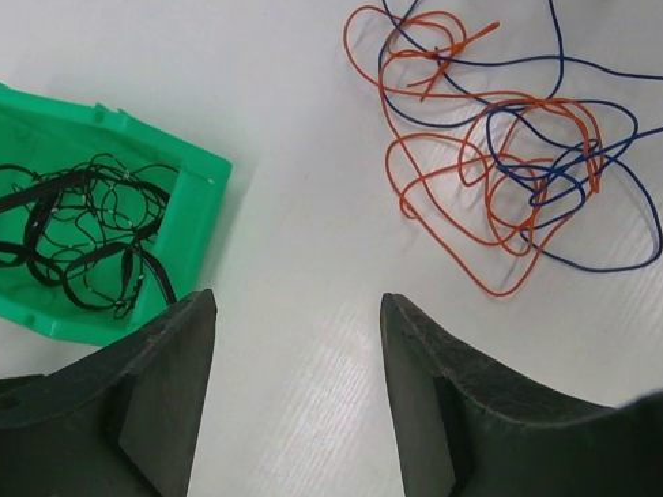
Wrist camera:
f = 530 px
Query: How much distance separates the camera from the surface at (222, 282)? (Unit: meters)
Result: The camera is 0.331m from the surface at (222, 282).
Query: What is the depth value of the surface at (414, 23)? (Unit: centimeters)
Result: About 32.6cm from the camera.
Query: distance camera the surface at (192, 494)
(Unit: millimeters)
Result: About 316mm from the camera.
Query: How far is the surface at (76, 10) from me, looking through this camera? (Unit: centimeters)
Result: Looks like 38.4cm.
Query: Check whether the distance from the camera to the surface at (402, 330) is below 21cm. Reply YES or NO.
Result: YES
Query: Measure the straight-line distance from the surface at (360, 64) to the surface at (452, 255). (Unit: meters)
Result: I get 0.131m.
